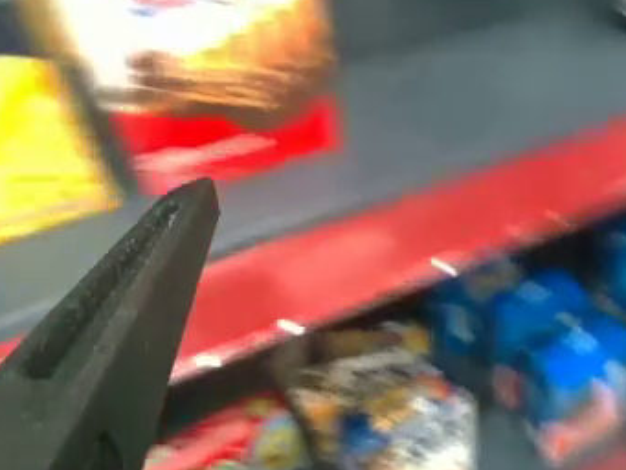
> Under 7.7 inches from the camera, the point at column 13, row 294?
no
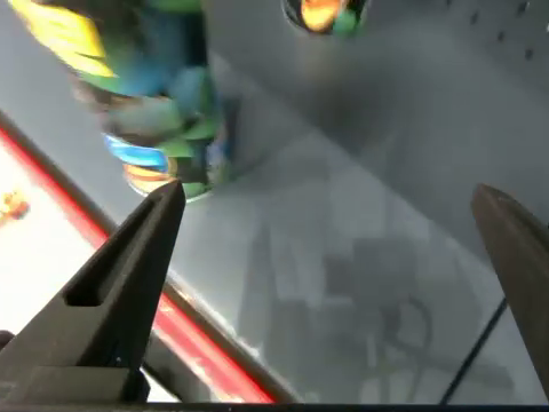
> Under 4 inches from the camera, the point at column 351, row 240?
no
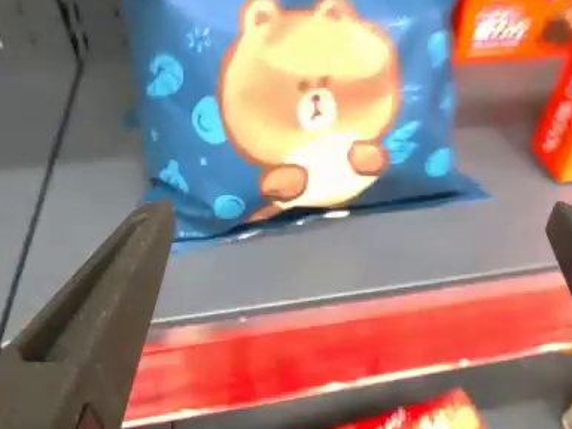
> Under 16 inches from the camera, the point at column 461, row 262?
yes
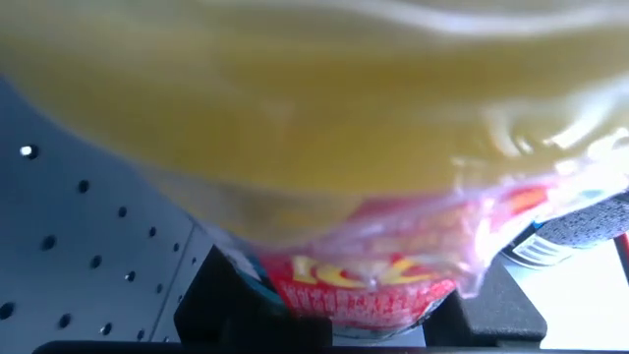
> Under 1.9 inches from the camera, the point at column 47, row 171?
no
